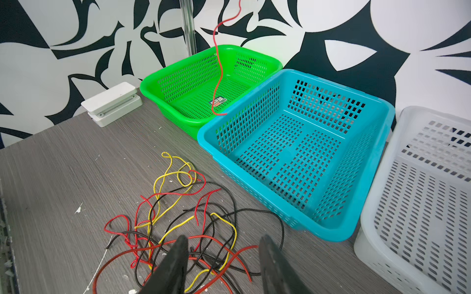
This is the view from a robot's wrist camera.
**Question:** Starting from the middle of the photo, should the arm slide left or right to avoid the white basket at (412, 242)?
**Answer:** left

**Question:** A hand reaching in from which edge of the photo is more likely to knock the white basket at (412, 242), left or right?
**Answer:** right

